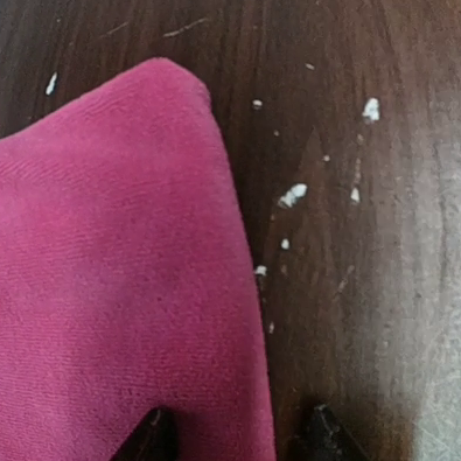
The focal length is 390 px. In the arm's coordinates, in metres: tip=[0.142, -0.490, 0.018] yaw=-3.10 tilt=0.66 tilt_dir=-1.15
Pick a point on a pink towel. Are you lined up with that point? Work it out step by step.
Pink towel: at (55, 288)
Spot straight below the gripper: (239, 429)
Offset right in the image ≈ -0.054 m
Offset up in the image ≈ 0.036 m
Image right, in the arm's axes = (cos(yaw), sin(yaw)) = (cos(-3.10), sin(-3.10)) = (-0.999, -0.042)
Image up, in the arm's axes = (-sin(yaw), cos(yaw)) = (0.042, -0.999)
Move = offset right * image right + offset up * image up = -0.054 * (-0.999, -0.042) + 0.036 * (0.042, -0.999) = (0.055, -0.034) m
Target = tip + move = (0.142, -0.490) + (0.055, -0.034) = (0.197, -0.524) m
Distance to move = sqrt(0.055^2 + (-0.034)^2) = 0.065 m
Lined up (within 0.02 m)? 0.065 >= 0.02, so no
